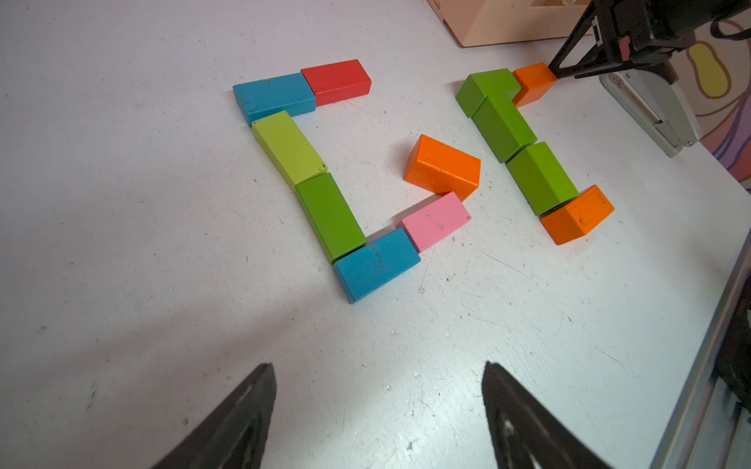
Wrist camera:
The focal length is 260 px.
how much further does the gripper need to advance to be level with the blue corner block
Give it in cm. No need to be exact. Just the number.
9
